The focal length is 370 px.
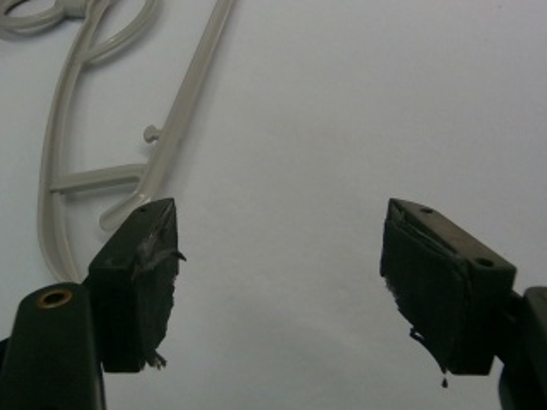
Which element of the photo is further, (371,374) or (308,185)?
(308,185)

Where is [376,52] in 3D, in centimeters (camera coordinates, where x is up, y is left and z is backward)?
(10.1, -6.8, -24.8)

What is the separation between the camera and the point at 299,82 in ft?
0.771

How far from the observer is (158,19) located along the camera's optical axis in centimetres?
27.0

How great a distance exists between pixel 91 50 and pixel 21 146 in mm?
85

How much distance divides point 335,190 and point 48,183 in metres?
0.156

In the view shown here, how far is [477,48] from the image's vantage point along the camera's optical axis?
0.817ft

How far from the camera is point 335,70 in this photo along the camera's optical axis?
24.0 centimetres

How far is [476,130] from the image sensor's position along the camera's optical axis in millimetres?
216

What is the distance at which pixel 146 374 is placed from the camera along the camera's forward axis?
15.4 cm

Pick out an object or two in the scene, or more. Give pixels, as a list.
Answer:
- hanger (99, 180)

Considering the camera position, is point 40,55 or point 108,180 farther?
point 40,55

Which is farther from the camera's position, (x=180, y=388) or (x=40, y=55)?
(x=40, y=55)

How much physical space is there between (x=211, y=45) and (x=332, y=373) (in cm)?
21.5

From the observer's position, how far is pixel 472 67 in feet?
0.791

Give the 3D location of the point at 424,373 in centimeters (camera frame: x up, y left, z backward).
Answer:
(-6.9, -6.1, -15.5)

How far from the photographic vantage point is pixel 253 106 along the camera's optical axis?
0.226 metres

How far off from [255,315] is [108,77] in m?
0.184
